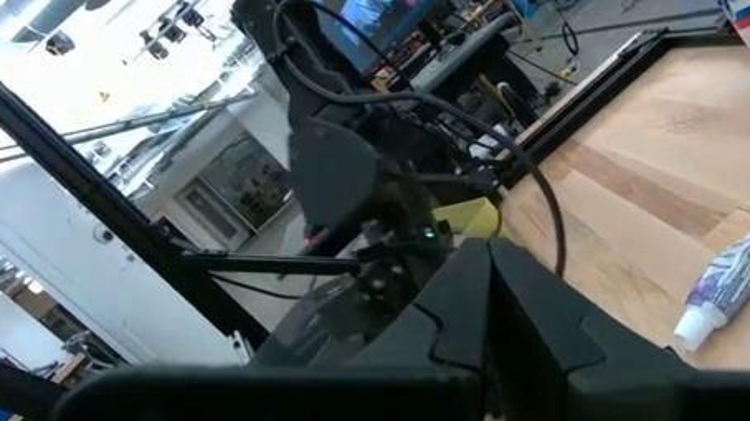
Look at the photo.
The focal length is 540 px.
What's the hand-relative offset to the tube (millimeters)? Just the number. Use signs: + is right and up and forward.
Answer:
[162, -124, 179]
